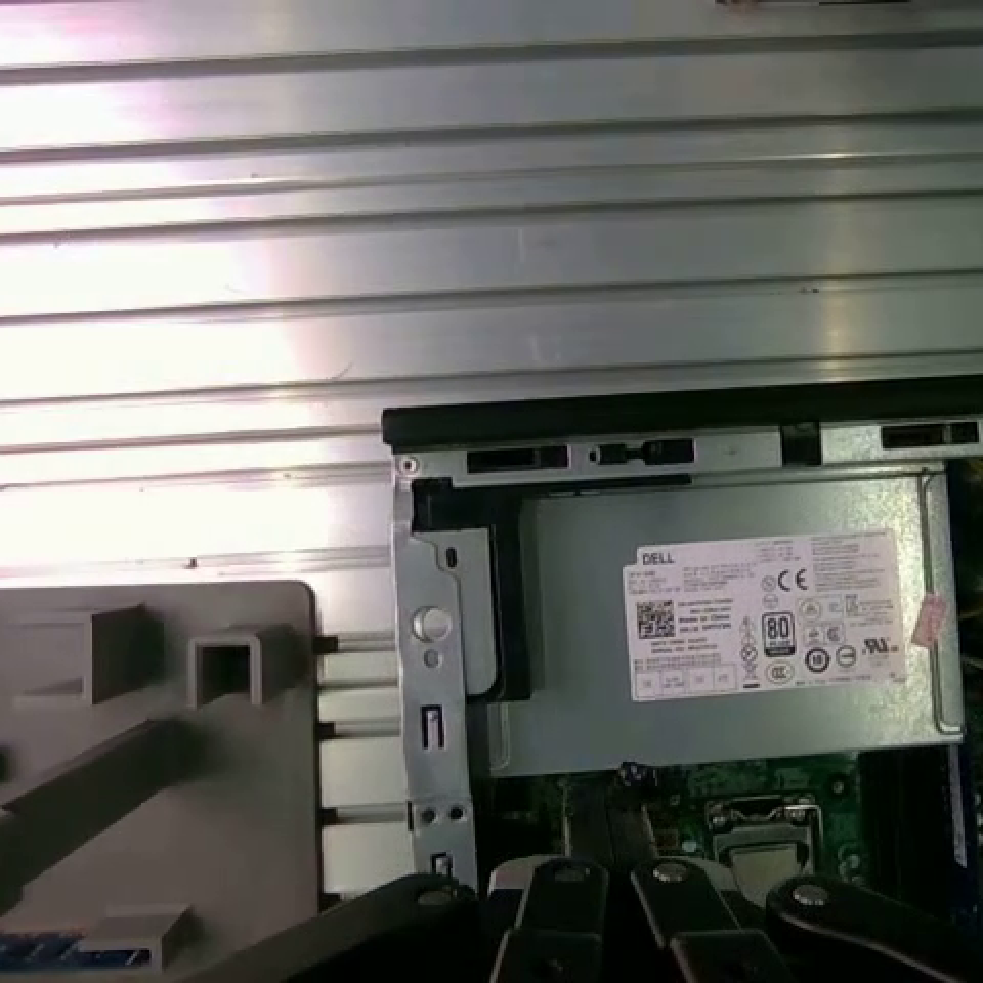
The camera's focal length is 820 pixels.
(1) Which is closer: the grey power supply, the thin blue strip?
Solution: grey power supply
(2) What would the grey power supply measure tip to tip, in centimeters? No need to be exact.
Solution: 11
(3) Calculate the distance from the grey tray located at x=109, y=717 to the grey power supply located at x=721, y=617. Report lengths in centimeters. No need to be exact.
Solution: 30
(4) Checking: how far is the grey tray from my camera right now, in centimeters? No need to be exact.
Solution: 37
